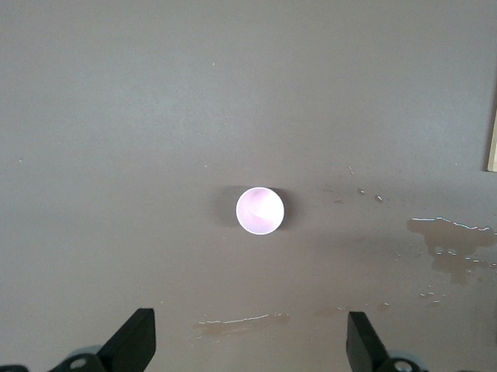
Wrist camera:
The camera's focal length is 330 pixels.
Input: my fingertips and the pink cup at pixel 259,207, less than 30 cm apart?
a: No
b: Yes
Output: a
